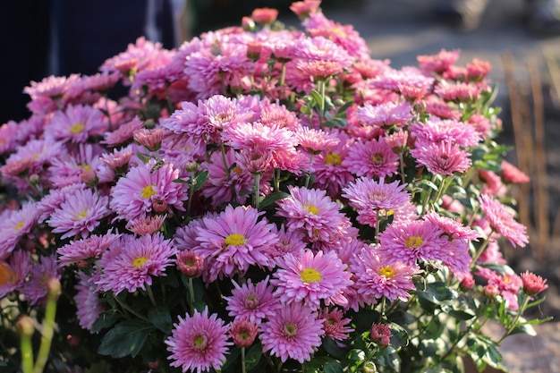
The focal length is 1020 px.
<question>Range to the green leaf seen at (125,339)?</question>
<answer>Approximately 0.701 meters.</answer>
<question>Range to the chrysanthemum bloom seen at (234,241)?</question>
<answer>Approximately 0.672 meters.</answer>
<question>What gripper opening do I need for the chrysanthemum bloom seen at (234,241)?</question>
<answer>Looks like 0.051 meters.</answer>
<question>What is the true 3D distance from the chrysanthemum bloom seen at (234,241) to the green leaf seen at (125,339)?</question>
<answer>Around 0.107 meters.</answer>
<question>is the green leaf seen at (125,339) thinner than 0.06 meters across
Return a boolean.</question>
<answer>True</answer>
